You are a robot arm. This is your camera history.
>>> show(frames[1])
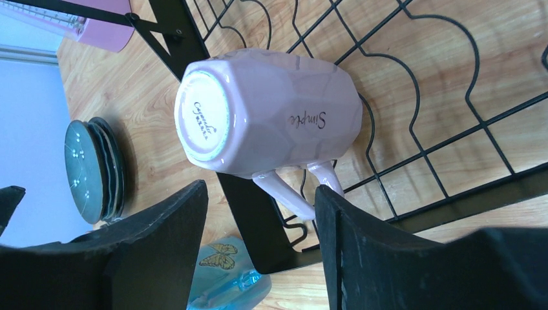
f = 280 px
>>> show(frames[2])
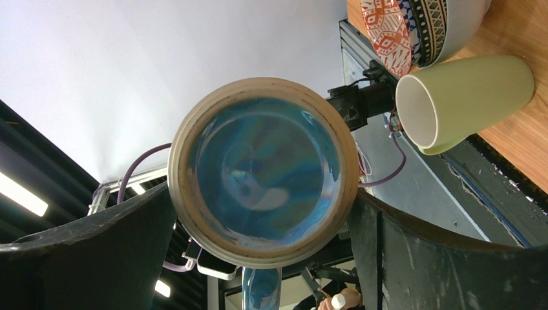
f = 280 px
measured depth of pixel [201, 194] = 121 mm.
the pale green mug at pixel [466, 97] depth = 253 mm.
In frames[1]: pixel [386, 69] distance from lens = 212 mm.
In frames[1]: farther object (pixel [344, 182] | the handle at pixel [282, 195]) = Pixel [344, 182].
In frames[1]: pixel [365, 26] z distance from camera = 218 mm.
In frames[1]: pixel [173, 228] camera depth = 98 mm.
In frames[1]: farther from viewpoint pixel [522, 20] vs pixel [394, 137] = Pixel [394, 137].
